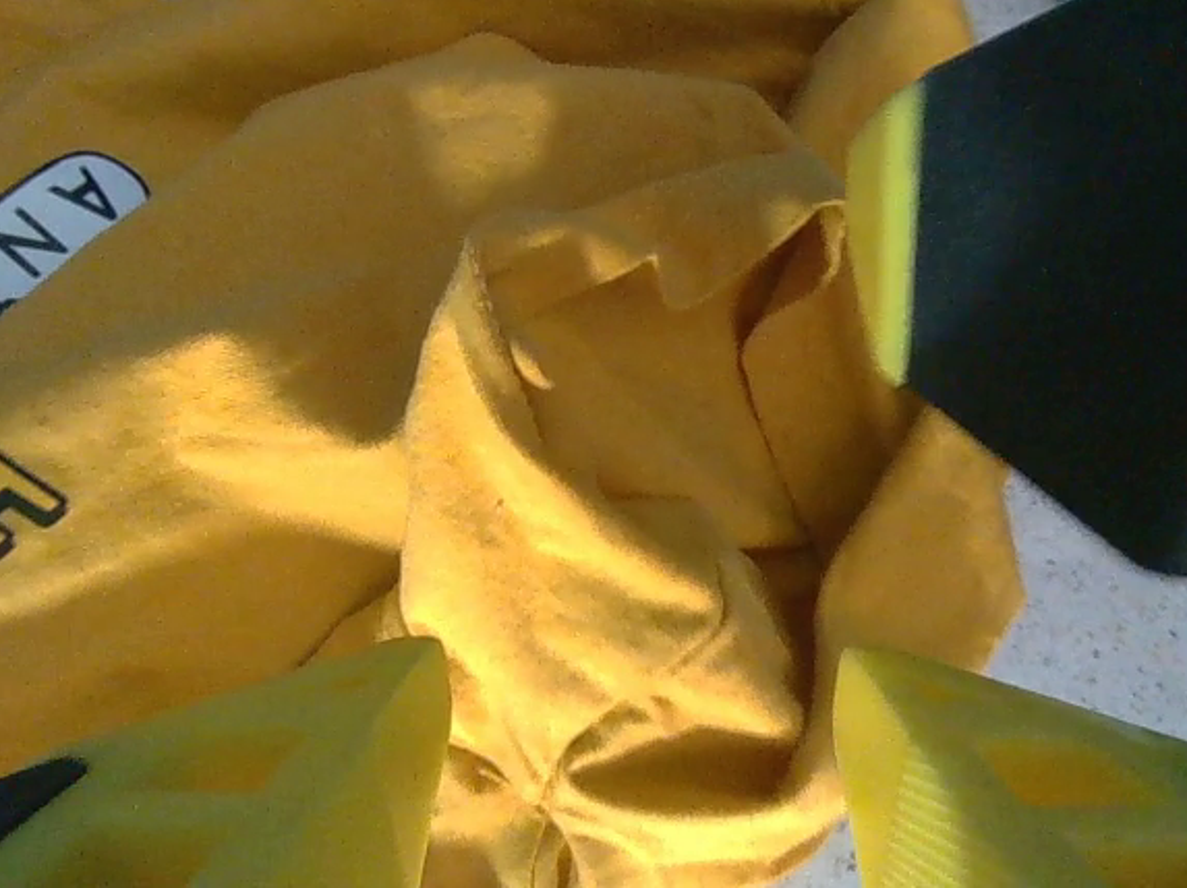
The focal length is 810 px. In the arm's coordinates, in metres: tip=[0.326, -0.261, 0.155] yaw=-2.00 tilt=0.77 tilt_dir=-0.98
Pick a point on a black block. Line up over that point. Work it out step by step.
Black block: pixel (1086, 247)
Where the gripper would land: (509, 632)
Gap right in the image: about 0.025 m
Gap up in the image: about 0.044 m
Image right, in the arm's axes = (cos(yaw), sin(yaw)) = (cos(-2.00), sin(-2.00)) = (-0.416, -0.909)
Image up, in the arm's axes = (-sin(yaw), cos(yaw)) = (0.909, -0.416)
Move = gap right * image right + gap up * image up = 0.025 * (-0.416, -0.909) + 0.044 * (0.909, -0.416) = (0.030, -0.041) m
Target = tip + move = (0.326, -0.261) + (0.030, -0.041) = (0.356, -0.302) m
Length of the move = sqrt(0.030^2 + (-0.041)^2) = 0.051 m
Lined up already (within 0.02 m)? 0.051 >= 0.02, so no
